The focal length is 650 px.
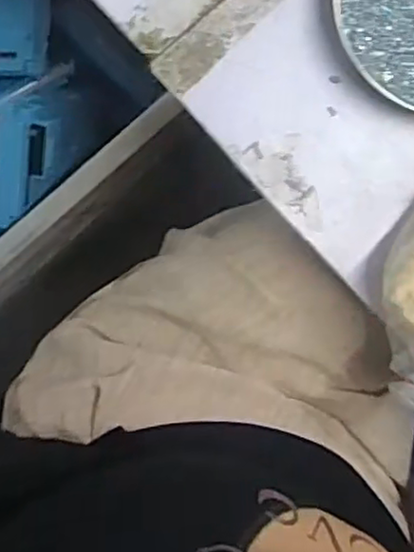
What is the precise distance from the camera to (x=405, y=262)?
1.169ft

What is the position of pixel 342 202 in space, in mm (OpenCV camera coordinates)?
(82, -44, 388)

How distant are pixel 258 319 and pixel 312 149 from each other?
12.4 centimetres

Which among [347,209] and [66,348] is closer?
[347,209]

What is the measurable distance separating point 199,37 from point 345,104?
0.320ft

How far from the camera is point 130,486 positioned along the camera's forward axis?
0.396 meters

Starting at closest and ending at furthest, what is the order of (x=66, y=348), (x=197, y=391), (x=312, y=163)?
(x=312, y=163) < (x=197, y=391) < (x=66, y=348)

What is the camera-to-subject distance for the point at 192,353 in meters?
0.465

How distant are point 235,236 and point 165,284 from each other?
2.38 inches

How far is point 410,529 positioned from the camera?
44.9 cm

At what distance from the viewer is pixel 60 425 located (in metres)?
0.459

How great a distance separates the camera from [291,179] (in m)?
0.388

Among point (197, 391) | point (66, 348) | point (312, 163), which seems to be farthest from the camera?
point (66, 348)

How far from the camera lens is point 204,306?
0.456m

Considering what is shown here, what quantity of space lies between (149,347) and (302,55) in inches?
8.79

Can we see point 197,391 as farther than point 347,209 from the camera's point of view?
Yes

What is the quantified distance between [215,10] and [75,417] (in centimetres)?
27.1

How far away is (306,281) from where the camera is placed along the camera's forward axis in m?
0.446

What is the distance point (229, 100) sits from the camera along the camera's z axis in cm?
38.4

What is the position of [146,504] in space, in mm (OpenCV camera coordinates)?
(-30, 120, 391)

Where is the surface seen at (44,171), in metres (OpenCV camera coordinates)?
(-0.166, -0.111, 0.691)
